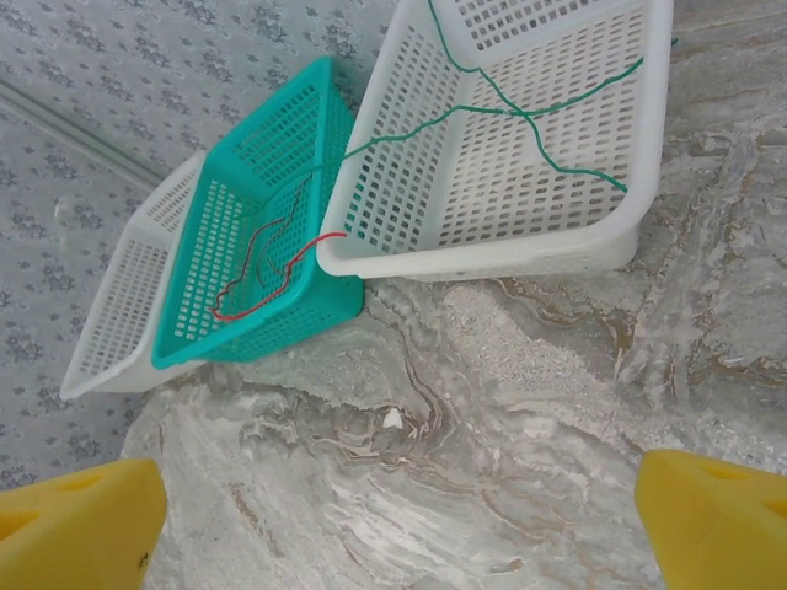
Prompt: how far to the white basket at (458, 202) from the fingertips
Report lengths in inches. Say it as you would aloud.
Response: Sixteen inches

